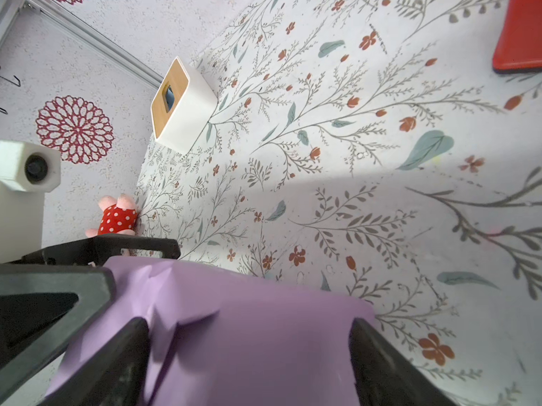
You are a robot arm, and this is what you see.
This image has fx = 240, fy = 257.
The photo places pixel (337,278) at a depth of 18.9 cm.
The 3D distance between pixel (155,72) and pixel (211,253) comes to 68.0 cm.
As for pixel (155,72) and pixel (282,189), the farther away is pixel (155,72).
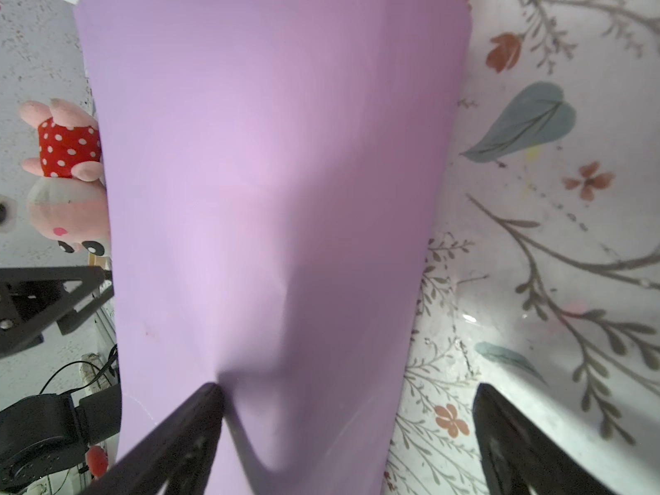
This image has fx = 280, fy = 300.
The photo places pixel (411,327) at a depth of 12.7 cm.
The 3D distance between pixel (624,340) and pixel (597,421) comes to 2.8 cm.
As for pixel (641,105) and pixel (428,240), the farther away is pixel (428,240).
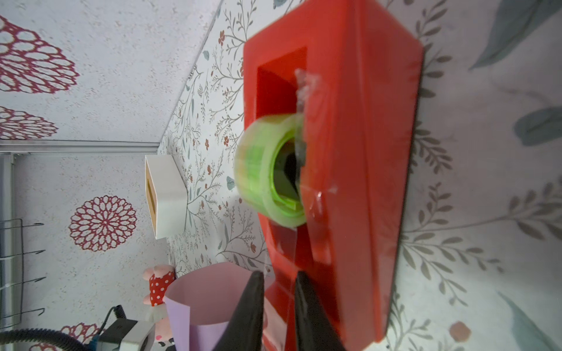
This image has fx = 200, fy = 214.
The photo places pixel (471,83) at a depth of 8.3 cm.
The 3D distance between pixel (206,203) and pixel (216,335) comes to 23.1 cm.
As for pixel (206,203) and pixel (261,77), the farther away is pixel (206,203).
